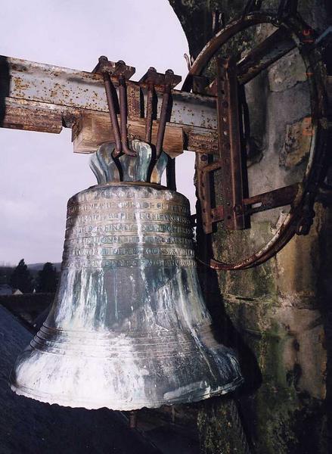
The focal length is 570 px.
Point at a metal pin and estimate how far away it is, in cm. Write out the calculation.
Location: (113, 113)
Endpoints: (105, 71), (119, 154)
Apparent size = √((119 - 105)² + (154 - 71)²) = 84 px
Physical size ≈ 24.5 cm
Distance from the camera = focal length × physical size / apparent size = 570 × 24.5 / 84 = 166.2 cm
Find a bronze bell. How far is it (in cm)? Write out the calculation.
Location: (126, 302)
Endpoints: (122, 408), (133, 141)
Apparent size = √((133 - 122)² + (408 - 141)²) = 267 px
Physical size ≈ 72.5 cm
Distance from the camera = focal length × physical size / apparent size = 570 × 72.5 / 267 = 154.8 cm
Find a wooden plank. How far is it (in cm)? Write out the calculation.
Location: (103, 133)
Endpoints: (72, 130), (183, 138)
Apparent size = √((183 - 72)² + (138 - 130)²) = 111 px
Physical size ≈ 33.7 cm
Distance from the camera = focal length × physical size / apparent size = 570 × 33.7 / 111 = 173.1 cm
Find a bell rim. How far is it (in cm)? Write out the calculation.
Location: (127, 405)
Endpoints: (16, 393), (243, 382)
Apparent size = √((243 - 16)² + (393 - 382)²) = 227 px
Physical size ≈ 56.4 cm
Distance from the camera = focal length × physical size / apparent size = 570 × 56.4 / 227 = 141.6 cm
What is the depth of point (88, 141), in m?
1.706
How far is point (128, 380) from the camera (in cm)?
138.3
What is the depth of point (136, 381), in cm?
138.6
